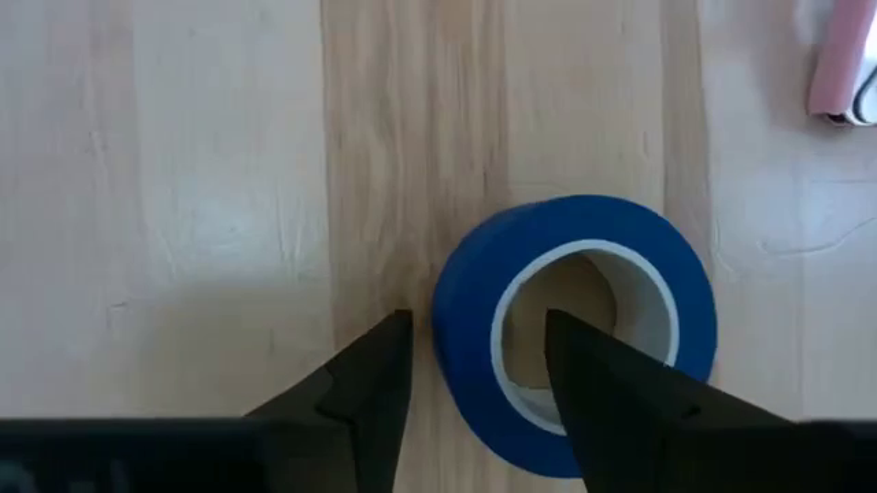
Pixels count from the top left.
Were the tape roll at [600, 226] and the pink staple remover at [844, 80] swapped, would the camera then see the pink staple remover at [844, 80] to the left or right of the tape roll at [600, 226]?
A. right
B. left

B

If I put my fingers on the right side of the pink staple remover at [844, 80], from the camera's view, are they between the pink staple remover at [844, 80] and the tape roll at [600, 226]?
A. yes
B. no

B

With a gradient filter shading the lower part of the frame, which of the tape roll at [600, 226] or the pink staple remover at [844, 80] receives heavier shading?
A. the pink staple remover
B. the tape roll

B

